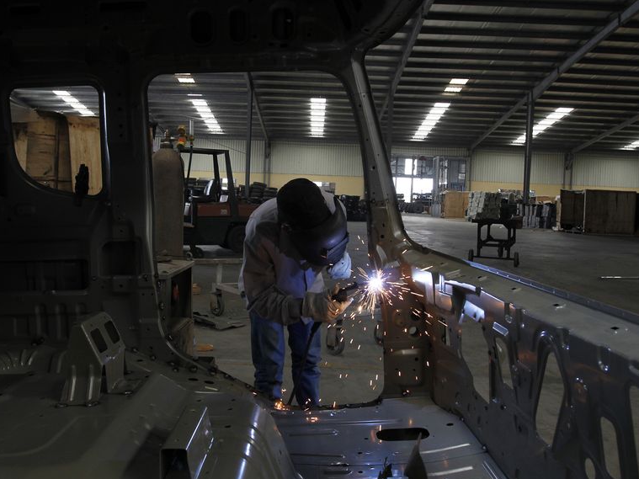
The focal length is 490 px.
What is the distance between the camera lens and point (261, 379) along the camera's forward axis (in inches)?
112

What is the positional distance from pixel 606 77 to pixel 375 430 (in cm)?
1863

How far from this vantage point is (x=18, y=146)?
2789 millimetres

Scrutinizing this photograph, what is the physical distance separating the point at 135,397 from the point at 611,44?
665 inches

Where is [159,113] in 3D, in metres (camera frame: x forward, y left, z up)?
(19.84, 6.45, 5.09)

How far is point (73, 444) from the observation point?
112 centimetres

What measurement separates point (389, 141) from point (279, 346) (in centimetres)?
1435

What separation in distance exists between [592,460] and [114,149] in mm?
2121

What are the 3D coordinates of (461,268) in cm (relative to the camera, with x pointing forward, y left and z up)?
(183, -53, -11)

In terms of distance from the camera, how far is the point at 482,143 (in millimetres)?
26546

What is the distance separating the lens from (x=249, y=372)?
13.0ft

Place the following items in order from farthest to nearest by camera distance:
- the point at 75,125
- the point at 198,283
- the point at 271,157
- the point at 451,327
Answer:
the point at 271,157 → the point at 198,283 → the point at 75,125 → the point at 451,327

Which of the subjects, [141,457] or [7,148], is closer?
[141,457]

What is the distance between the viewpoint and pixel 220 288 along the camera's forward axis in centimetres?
579

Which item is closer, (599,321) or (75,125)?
(599,321)

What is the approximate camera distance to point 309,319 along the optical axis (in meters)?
2.80

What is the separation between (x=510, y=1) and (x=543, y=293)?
13218mm

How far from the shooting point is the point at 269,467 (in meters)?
1.27

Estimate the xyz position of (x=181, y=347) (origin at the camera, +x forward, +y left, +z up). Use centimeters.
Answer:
(266, 75, -58)

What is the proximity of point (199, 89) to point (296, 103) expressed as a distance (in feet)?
13.8

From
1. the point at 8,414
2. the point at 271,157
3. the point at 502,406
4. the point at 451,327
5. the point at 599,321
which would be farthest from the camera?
the point at 271,157

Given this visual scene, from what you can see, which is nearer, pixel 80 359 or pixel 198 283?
pixel 80 359

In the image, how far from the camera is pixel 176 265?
9.34 feet
